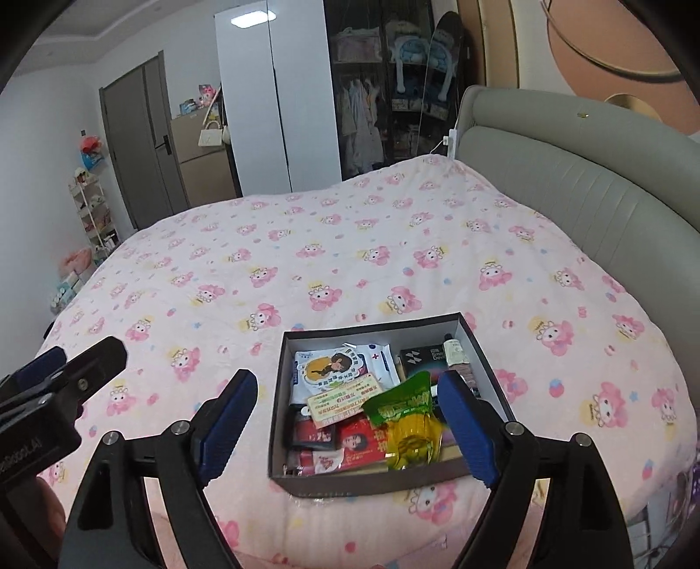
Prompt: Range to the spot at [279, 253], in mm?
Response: 790 mm, roughly.

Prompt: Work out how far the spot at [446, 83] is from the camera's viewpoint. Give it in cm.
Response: About 142.0 cm from the camera.

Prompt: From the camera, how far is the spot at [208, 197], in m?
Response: That's 1.882 m.

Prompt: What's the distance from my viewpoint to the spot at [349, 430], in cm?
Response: It's roughly 34.6 cm from the lens.

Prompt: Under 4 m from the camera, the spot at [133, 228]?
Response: yep

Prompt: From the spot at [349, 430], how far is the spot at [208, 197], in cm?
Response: The distance is about 216.0 cm.

